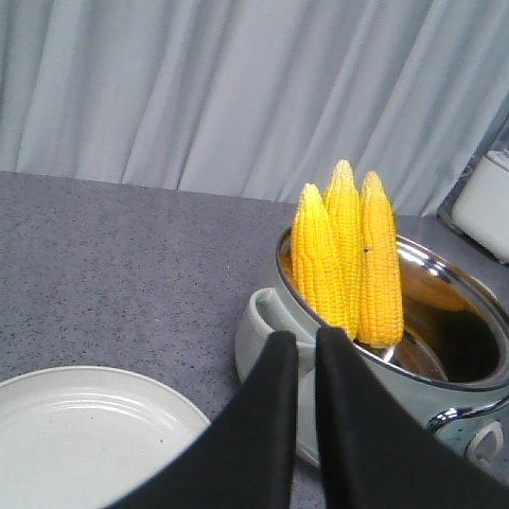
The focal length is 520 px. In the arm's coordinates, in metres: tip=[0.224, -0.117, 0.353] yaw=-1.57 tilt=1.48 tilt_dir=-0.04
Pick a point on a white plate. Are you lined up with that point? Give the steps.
White plate: pixel (69, 437)
Where the gripper would land if lowered straight down: below the picture
Gap right in the picture ≈ -0.070 m
Gap up in the picture ≈ 0.180 m
Picture right, in the arm's axes = (cos(yaw), sin(yaw)) = (cos(-1.57), sin(-1.57)) = (0.001, -1.000)
Picture up, in the arm's axes = (-sin(yaw), cos(yaw)) = (1.000, 0.001)
Move = gap right × picture right + gap up × picture up = -0.070 × (0.001, -1.000) + 0.180 × (1.000, 0.001) = (0.180, 0.070) m
Target = tip + move = (0.224, -0.117) + (0.180, 0.070) = (0.404, -0.047) m
Length of the move = √(0.180² + 0.070²) = 0.193 m
Lined up (within 0.02 m)? 0.193 ≥ 0.02, so no
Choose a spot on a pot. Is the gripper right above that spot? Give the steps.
Pot: pixel (454, 368)
Where the gripper would land if lowered straight down: below the picture
Gap right in the picture ≈ 0.246 m
Gap up in the picture ≈ 0.308 m
Picture right, in the arm's axes = (cos(yaw), sin(yaw)) = (cos(-1.57), sin(-1.57)) = (0.001, -1.000)
Picture up, in the arm's axes = (-sin(yaw), cos(yaw)) = (1.000, 0.001)
Move = gap right × picture right + gap up × picture up = 0.246 × (0.001, -1.000) + 0.308 × (1.000, 0.001) = (0.308, -0.246) m
Target = tip + move = (0.224, -0.117) + (0.308, -0.246) = (0.532, -0.363) m
Length of the move = √(0.308² + (-0.246)²) = 0.394 m
Lined up (within 0.02 m)? 0.394 ≥ 0.02, so no
